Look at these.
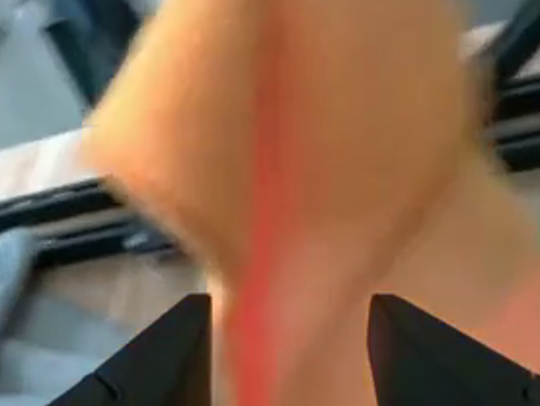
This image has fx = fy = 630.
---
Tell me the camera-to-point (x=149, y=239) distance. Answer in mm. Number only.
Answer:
445
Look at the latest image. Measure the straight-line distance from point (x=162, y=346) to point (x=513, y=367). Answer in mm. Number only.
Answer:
44
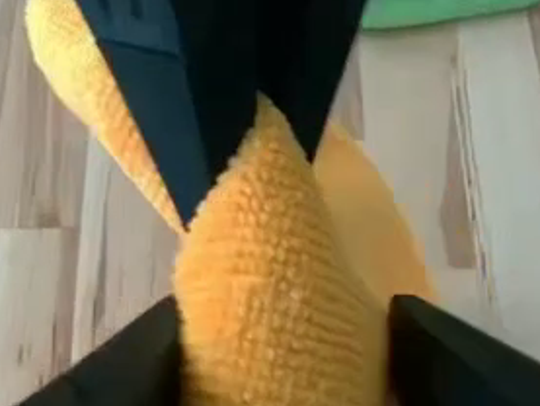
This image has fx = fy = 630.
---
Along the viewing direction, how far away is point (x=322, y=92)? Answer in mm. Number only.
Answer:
92
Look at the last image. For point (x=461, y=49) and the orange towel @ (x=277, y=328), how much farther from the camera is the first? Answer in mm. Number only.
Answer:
235
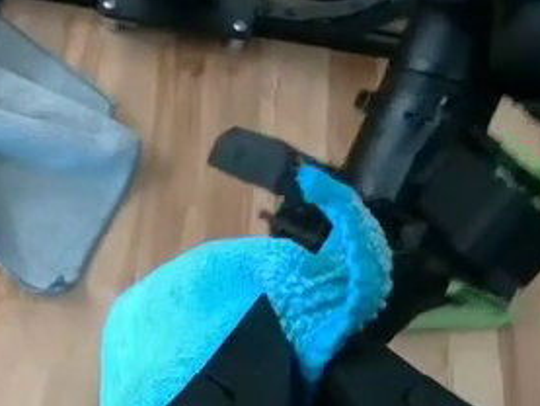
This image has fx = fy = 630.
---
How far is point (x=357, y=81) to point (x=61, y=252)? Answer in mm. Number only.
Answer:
287
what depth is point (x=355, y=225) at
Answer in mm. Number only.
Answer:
100
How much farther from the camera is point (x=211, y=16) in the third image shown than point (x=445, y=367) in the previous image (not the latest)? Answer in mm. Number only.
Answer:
437
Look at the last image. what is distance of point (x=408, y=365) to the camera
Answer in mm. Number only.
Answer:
78
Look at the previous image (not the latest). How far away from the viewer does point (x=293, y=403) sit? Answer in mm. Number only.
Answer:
86
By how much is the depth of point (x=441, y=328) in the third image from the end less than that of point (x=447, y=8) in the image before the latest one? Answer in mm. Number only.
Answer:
229
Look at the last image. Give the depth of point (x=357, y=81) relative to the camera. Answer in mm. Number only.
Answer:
550
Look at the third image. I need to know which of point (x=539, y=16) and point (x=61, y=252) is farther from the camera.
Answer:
point (x=61, y=252)
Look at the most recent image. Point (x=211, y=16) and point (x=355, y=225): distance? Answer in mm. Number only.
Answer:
454
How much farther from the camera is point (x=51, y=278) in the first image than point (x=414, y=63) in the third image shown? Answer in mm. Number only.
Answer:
173
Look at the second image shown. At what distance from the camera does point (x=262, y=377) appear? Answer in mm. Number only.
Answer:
86
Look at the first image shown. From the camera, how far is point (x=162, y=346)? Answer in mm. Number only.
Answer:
82
